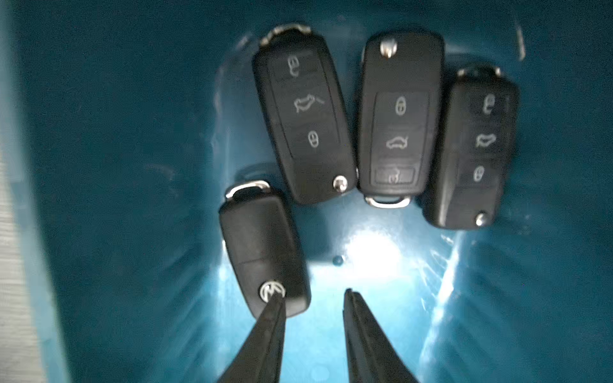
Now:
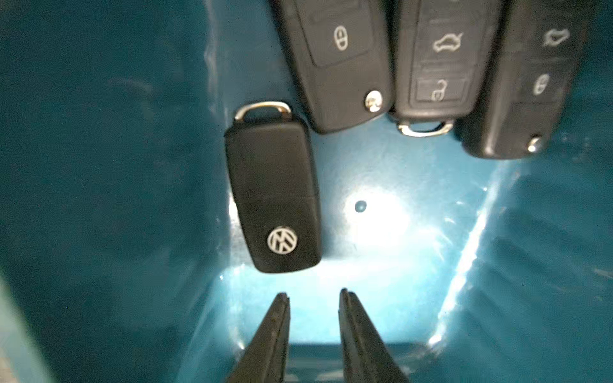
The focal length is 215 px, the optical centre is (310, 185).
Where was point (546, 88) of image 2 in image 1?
[483, 176]
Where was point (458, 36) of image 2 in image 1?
[405, 139]
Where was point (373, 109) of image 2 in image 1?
[341, 188]
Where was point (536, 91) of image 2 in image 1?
[475, 178]
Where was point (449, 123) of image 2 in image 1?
[407, 197]
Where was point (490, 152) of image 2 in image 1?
[443, 224]
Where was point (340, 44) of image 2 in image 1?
[313, 143]
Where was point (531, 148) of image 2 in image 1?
[478, 222]
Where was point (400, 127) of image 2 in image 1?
[367, 199]
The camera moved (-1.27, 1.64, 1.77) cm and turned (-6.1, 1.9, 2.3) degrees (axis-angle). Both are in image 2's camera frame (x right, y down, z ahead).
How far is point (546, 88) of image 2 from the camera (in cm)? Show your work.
Match in image 1: (483, 176)
Lens distortion: small
Corrected for the turn = (483, 176) rotated by (6.1, -1.9, -2.3) degrees = (473, 147)
Disparity in x = 473 - 546 = -73 px
Pixels from centre = 473 - 310 = 163 px
Depth = (focal length · move right - pixels from centre · move ahead) / disparity = (215 · (-1.27) - 163 · 1.77) / (-73) = (-273.05 - 288.51) / (-73) = -561.56 / (-73) = 7.7 cm
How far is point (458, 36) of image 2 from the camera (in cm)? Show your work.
Match in image 1: (405, 139)
Lens distortion: small, but non-square pixels can throw off triangulation
Depth by eye ≈ 7.0 cm
